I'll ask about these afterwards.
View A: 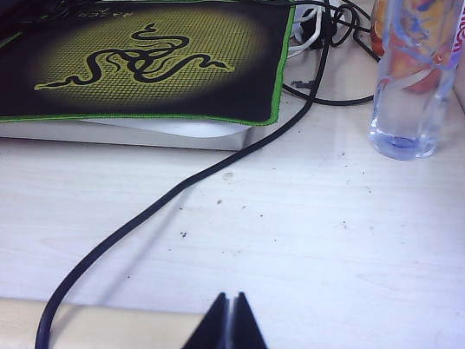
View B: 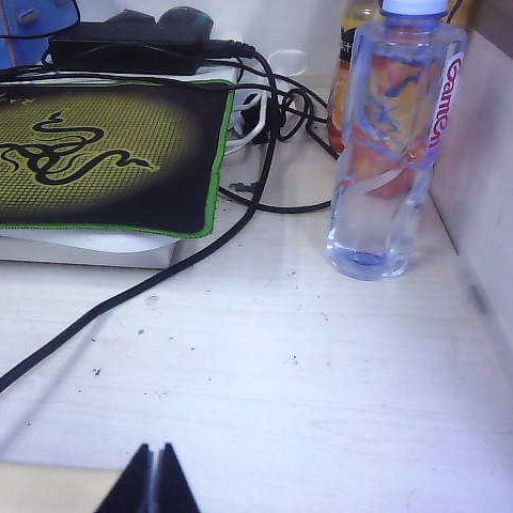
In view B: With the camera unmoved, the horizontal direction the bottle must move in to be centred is left.
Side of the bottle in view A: right.
